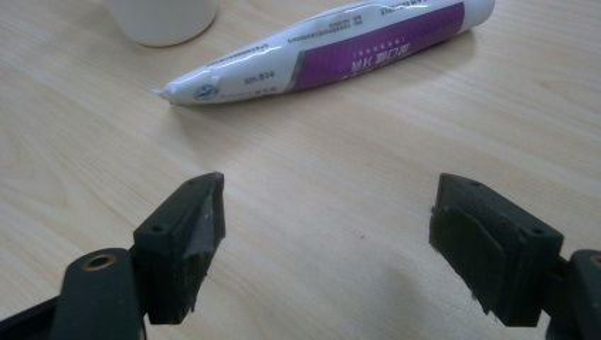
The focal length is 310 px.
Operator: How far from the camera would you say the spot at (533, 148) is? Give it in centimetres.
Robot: 15.1 cm
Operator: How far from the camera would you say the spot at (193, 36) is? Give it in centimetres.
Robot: 21.2 cm
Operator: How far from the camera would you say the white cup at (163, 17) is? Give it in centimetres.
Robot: 19.3 cm
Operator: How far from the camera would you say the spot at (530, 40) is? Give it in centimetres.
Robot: 19.2 cm
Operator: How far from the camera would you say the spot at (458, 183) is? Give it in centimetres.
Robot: 8.6 cm
